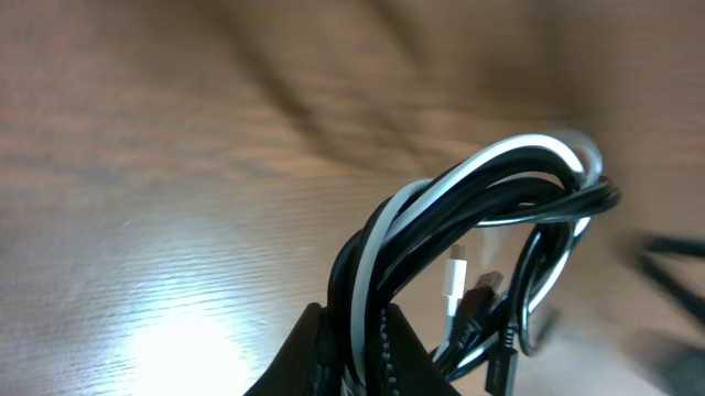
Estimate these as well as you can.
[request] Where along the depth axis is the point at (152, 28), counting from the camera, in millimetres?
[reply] Approx. 203mm.
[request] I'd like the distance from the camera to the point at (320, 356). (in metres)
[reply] Approx. 0.068m.
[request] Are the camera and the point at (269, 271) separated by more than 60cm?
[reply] No.
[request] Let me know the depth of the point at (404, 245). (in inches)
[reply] Approx. 3.8in.
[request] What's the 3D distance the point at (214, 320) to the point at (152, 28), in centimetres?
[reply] Approx. 18.6cm.
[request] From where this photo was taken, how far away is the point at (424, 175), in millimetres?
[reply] Approx. 305mm.
